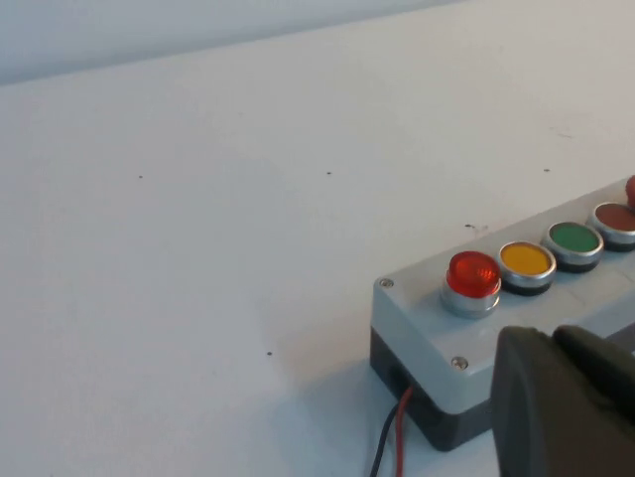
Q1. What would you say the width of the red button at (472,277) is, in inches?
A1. It's about 1.0 inches across.

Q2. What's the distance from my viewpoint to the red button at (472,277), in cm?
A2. That's 28.3 centimeters.

